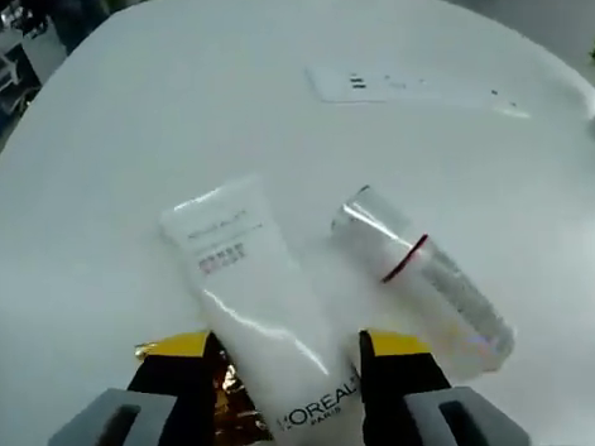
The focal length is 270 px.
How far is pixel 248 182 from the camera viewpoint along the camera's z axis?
0.164 metres

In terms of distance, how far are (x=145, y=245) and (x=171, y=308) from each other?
0.142 feet

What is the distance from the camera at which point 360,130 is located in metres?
0.190

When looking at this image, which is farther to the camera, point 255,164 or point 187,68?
point 187,68

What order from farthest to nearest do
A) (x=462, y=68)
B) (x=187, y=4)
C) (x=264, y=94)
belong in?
(x=187, y=4) → (x=462, y=68) → (x=264, y=94)

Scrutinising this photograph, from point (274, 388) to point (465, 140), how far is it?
236mm

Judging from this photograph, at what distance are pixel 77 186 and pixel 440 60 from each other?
0.428 meters

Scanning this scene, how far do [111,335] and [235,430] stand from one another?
0.284 feet

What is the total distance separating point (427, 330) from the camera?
111 millimetres

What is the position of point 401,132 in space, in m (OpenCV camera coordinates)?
(0.083, -0.071, 0.193)

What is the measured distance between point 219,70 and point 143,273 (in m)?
0.206

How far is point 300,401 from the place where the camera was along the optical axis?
0.104 meters

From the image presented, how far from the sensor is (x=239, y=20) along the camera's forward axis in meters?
0.298

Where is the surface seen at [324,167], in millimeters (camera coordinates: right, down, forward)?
(18, -36, 172)

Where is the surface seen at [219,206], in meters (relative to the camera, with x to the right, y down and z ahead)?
(-0.046, -0.010, 0.153)

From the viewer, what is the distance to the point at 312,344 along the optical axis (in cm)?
11.5

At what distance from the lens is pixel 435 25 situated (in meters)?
0.350

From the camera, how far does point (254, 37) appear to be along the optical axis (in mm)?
266

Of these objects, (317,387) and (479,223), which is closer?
(317,387)

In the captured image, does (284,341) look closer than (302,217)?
Yes

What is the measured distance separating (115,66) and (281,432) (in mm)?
418

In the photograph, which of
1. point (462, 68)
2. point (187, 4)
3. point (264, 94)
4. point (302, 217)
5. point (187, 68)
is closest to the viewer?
point (302, 217)

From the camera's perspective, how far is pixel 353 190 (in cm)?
16.5
